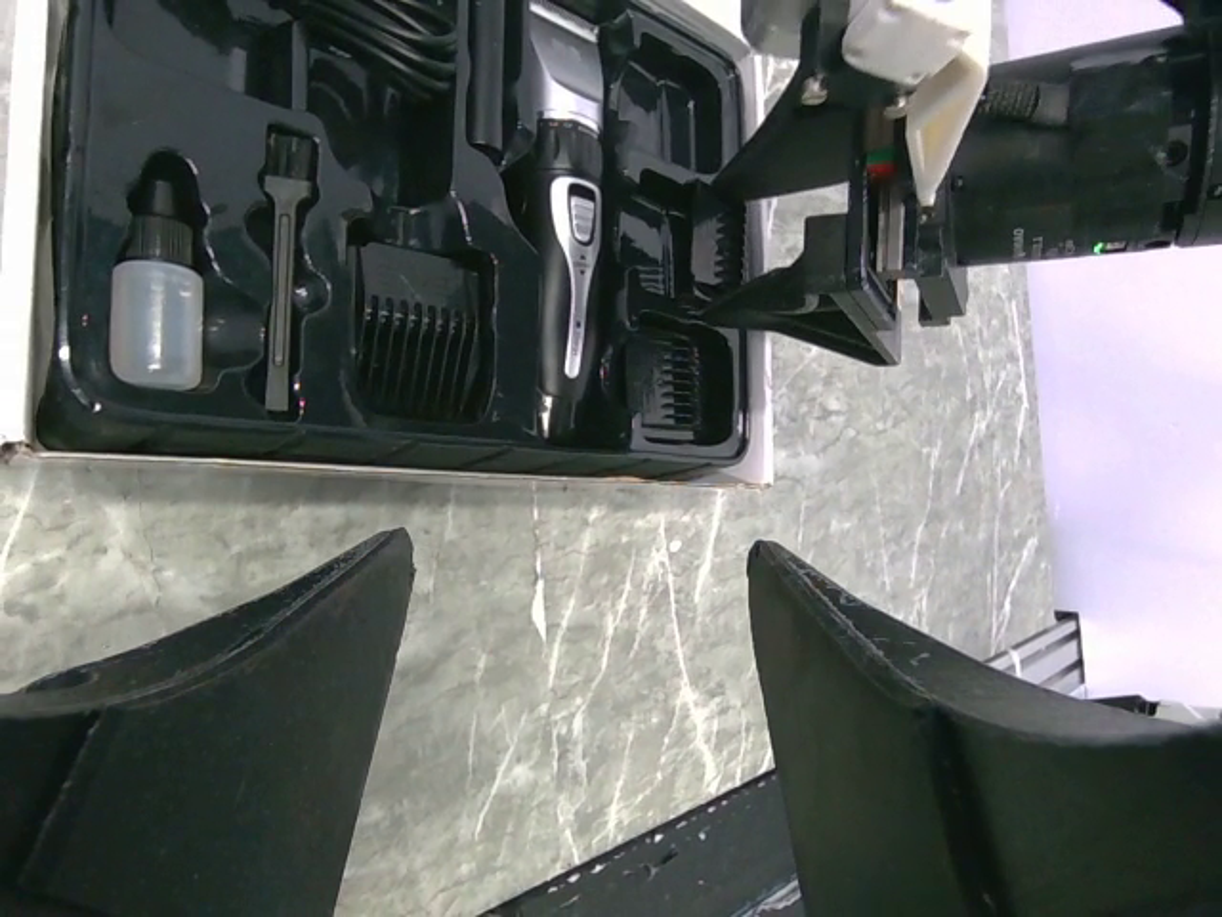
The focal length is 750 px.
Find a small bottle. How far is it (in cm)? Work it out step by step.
Pixel: (155, 285)
Endpoints: (154, 386), (162, 180)
Span in the image = √((162 - 154)² + (386 - 180)²) = 206 px
Real span ≈ 5.4 cm
Distance = focal length · real span / span in the image = 750 · 5.4 / 206 = 19.7 cm
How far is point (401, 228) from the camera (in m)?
0.245
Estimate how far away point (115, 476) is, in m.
0.225
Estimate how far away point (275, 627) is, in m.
0.093
